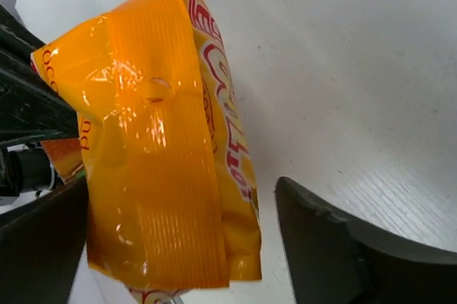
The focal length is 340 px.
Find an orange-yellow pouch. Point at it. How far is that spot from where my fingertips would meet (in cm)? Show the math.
Where the fingertips would meet: pixel (185, 183), depth ≈ 14.9 cm
Orange-yellow pouch: pixel (141, 70), depth ≈ 9.7 cm
Forward = object depth - fingertip depth = 9.7 - 14.9 = -5.2 cm
Right of the fingertips ≈ -1.0 cm
Down from the fingertips ≈ -3.8 cm
Straight-line distance = √(forward² + right² + down²) = √((-5.2)² + (-1.0)² + (-3.8)²) = 6.5 cm
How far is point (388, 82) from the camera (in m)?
0.216
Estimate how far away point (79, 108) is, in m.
0.105
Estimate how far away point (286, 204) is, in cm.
13.6
